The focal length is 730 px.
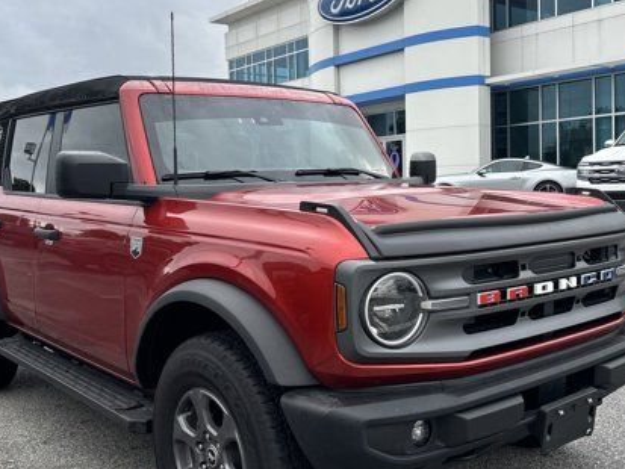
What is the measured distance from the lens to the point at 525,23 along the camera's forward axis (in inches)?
964

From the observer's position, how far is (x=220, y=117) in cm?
360

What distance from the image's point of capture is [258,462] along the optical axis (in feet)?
7.69

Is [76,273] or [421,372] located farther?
[76,273]

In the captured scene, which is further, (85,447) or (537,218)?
(85,447)

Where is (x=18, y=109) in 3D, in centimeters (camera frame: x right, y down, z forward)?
(-183, -78, 457)

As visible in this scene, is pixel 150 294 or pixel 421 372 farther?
pixel 150 294

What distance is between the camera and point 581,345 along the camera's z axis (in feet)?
9.12

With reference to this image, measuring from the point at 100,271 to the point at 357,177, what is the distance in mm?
1368

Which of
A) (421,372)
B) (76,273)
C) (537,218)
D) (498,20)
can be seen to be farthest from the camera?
(498,20)

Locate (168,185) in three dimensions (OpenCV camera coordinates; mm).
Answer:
(-626, -216, 3182)

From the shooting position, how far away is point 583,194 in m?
3.48

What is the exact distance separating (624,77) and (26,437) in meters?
21.8

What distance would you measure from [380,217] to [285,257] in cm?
36

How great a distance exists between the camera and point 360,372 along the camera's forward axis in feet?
7.26

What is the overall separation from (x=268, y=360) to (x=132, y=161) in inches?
56.5

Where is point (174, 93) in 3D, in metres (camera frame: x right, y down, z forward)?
(-0.66, -0.68, 3.48)

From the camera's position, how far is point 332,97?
168 inches

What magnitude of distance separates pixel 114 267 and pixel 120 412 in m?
0.62

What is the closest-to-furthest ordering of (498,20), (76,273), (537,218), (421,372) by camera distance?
1. (421,372)
2. (537,218)
3. (76,273)
4. (498,20)

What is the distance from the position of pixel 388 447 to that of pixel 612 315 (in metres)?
1.31

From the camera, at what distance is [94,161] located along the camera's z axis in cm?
290

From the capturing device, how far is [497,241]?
7.99ft
